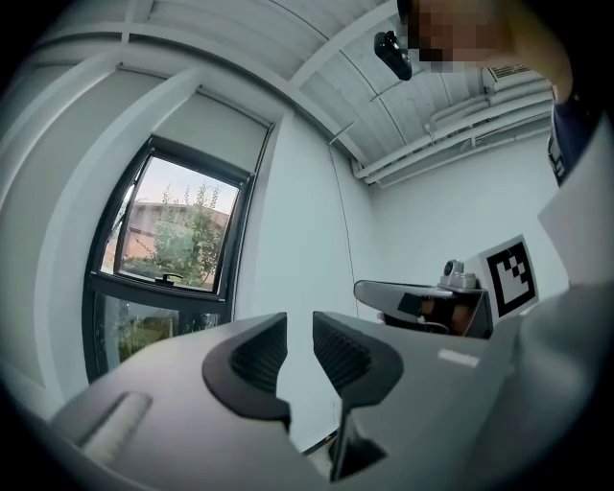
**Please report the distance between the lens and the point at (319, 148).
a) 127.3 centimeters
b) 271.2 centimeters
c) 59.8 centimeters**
a

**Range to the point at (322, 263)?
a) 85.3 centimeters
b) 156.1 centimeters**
a

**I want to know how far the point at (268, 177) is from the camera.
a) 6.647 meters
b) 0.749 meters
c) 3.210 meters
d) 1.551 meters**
b

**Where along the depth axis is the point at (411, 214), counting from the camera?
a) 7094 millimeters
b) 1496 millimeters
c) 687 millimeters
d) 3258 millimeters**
b

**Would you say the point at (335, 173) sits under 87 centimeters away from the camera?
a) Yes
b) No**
b

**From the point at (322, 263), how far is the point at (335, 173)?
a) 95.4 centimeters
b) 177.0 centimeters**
a

